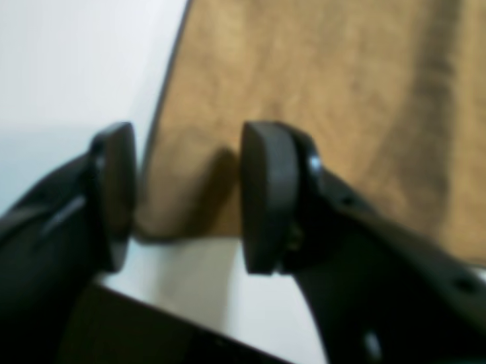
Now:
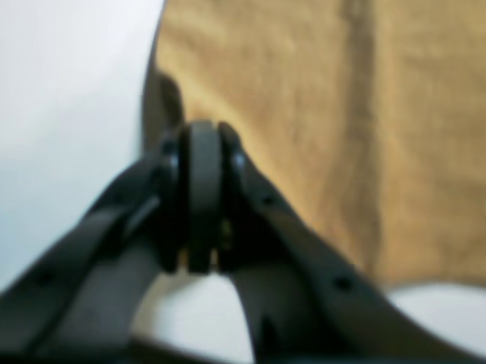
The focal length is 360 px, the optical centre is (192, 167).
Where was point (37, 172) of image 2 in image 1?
[55, 93]
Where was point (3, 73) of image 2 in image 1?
out of view
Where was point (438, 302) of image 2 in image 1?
out of view
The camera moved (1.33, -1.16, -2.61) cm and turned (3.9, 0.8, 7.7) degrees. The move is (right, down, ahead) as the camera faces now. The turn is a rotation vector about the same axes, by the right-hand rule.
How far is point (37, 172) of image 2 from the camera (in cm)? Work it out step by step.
In image 1: (55, 93)
Lens distortion: small
With the camera's turn undone = (55, 93) rotated by (-3.9, -0.8, -7.7) degrees = (44, 137)
Shift in y = 137 − 172 = -35 px
Pixels from centre = 137 − 167 = -30 px
Depth = (focal length × move down − pixels from centre × move ahead) ÷ shift = (360 × (-1.16) − (-30) × (-2.61)) ÷ (-35) = (-417.6 − 78.3) ÷ (-35) = -495.9 ÷ (-35) = 14.2 cm
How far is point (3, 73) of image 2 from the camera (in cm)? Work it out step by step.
In image 1: out of view, so can't triangulate
Estimated depth ≈ 14.1 cm
